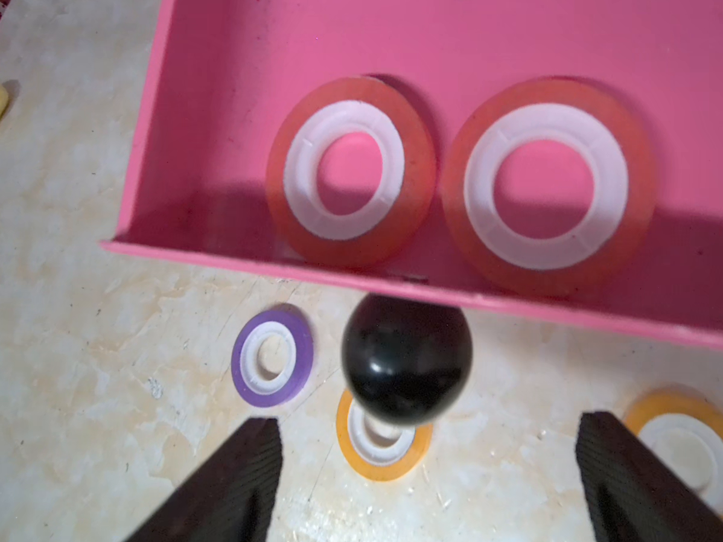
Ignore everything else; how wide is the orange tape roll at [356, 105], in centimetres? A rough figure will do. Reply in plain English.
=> The real-world width of the orange tape roll at [356, 105] is close to 5 cm.
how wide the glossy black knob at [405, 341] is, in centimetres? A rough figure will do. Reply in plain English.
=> The glossy black knob at [405, 341] is roughly 3 cm across.
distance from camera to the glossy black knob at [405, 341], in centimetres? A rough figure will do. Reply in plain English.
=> The estimated depth of the glossy black knob at [405, 341] from the camera is 9 cm.
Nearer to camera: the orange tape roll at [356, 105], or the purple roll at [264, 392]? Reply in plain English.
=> Comparing how far the orange tape roll at [356, 105] and the purple roll at [264, 392] are from the camera, the nearer is the orange tape roll.
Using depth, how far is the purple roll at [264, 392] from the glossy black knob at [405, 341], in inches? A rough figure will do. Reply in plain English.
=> The distance of the purple roll at [264, 392] from the glossy black knob at [405, 341] is about 8 in.
